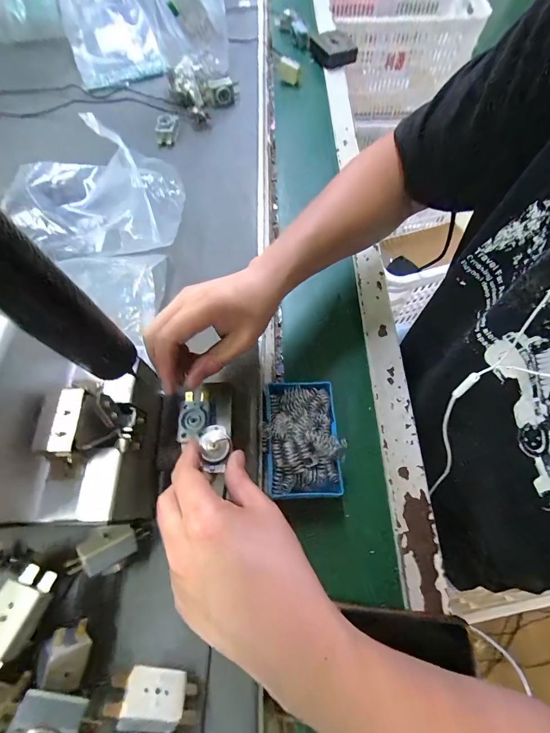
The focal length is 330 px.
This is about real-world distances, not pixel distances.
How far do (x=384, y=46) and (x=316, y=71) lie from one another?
2.546ft

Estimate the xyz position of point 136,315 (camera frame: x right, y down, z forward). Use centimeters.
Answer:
(-15.9, -5.8, 37.3)

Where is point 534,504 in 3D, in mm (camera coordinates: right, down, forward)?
(201, 107, 253)

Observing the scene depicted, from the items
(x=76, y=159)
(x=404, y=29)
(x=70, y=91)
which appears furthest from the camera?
(x=404, y=29)

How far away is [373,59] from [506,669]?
1.92 metres

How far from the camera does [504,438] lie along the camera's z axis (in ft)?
0.90

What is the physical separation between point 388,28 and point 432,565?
1664mm

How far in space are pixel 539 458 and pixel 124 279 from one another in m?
0.45

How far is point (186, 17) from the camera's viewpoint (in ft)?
1.54

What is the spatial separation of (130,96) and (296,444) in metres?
0.59

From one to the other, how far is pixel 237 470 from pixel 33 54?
0.86 metres

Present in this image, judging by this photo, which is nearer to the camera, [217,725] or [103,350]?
[103,350]

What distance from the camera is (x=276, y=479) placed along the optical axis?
306 mm

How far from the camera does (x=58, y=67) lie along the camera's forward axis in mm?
635

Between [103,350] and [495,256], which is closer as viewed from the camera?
[103,350]

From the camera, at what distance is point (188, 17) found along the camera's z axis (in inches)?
18.61

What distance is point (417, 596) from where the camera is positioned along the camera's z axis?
0.945 ft

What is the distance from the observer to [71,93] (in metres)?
0.51

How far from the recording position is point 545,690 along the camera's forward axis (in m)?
0.75

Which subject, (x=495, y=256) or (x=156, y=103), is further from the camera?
(x=156, y=103)

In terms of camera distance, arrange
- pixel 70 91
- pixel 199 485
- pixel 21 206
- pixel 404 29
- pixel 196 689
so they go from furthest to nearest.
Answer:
pixel 404 29 > pixel 70 91 > pixel 21 206 > pixel 196 689 > pixel 199 485

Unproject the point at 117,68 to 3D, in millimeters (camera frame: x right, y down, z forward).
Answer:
(-262, -494, 541)

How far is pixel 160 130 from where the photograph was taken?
0.48 m
